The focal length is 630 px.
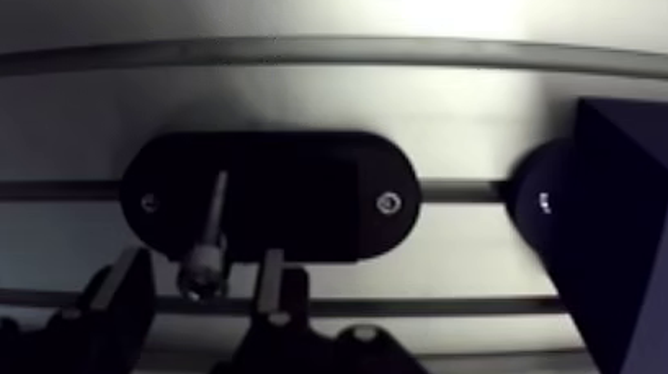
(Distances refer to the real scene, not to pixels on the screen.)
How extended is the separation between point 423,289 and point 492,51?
93mm

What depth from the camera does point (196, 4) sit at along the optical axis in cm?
19.4

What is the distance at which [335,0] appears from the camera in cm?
19.4

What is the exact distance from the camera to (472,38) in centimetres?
19.8

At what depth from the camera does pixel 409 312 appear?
244 mm

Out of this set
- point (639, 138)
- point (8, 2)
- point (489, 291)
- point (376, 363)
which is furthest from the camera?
point (489, 291)

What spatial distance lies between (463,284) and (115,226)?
134 millimetres

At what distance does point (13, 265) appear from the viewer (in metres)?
0.233

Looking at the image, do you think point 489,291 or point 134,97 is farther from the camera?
point 489,291

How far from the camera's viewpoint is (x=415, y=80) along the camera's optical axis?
0.205 metres

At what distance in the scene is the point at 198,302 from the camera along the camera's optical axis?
24.0 cm

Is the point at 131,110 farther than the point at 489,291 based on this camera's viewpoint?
No

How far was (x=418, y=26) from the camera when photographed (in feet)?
0.647

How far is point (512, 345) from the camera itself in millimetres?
249

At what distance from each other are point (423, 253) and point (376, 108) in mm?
59

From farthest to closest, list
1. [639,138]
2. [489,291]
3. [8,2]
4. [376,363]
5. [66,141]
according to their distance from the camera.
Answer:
1. [489,291]
2. [66,141]
3. [8,2]
4. [639,138]
5. [376,363]

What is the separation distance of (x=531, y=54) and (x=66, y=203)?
17.8 cm

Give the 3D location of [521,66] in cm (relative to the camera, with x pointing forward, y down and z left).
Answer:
(20.6, -4.2, -6.4)

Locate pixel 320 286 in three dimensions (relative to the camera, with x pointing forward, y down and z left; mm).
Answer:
(236, 38, 5)

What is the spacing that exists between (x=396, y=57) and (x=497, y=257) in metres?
0.084

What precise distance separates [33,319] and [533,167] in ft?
0.690

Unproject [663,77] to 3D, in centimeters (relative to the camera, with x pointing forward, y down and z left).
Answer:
(20.6, -4.1, -12.2)
